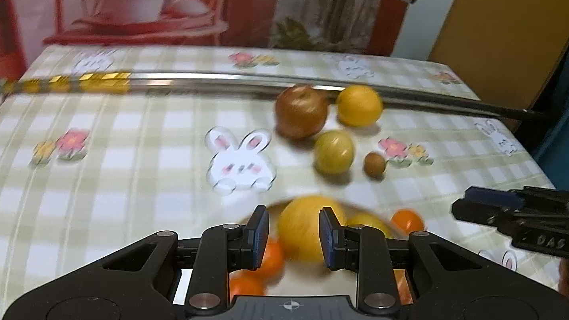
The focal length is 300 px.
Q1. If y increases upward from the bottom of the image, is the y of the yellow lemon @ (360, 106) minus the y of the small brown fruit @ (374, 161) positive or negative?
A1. Positive

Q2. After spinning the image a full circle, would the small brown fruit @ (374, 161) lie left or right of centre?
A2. Right

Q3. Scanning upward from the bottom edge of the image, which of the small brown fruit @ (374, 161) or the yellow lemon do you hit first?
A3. The small brown fruit

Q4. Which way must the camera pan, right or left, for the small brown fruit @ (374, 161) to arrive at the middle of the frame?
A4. Right

